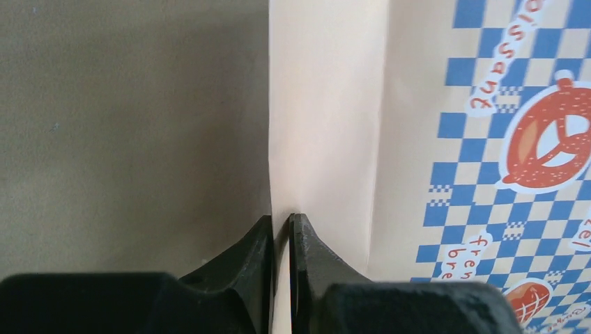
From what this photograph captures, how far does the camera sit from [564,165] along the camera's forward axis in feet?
0.590

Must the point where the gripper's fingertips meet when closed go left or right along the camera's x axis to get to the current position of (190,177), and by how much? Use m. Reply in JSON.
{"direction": "left", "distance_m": 0.080}

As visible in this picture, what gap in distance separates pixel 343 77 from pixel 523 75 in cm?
9.9

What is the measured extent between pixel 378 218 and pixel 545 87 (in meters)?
0.119

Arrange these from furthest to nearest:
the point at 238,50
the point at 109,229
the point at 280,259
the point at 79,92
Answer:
the point at 238,50 > the point at 109,229 > the point at 79,92 > the point at 280,259

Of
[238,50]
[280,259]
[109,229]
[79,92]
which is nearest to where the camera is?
[280,259]

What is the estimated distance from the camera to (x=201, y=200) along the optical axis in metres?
0.250

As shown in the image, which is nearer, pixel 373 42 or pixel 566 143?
pixel 373 42

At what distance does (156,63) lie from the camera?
0.667 ft

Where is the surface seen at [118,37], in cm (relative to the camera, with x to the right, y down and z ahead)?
(-11.2, -8.2, 18.2)

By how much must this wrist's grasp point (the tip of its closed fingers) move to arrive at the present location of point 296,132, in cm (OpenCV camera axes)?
(0.6, -4.5, 1.3)

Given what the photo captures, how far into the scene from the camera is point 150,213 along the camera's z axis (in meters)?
0.217

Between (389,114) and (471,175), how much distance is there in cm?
6.5

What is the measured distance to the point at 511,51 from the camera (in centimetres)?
15.9

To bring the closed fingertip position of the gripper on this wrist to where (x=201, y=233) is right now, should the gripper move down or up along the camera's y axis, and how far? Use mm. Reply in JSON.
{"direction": "down", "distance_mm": 29}

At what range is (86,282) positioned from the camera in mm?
34

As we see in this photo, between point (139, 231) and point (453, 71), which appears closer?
point (453, 71)

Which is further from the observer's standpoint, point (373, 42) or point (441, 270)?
point (441, 270)

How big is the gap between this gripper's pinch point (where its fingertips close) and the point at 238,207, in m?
0.146

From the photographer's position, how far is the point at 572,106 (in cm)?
16.8

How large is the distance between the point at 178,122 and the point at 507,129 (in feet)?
0.712

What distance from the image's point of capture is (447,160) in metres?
0.175

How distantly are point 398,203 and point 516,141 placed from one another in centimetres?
7.7

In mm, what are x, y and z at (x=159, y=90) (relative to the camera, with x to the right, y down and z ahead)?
(-98, -55, 208)

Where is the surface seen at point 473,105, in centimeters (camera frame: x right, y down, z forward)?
(9.7, -3.6, 16.6)

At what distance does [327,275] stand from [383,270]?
13.3cm

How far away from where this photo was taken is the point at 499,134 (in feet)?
0.565
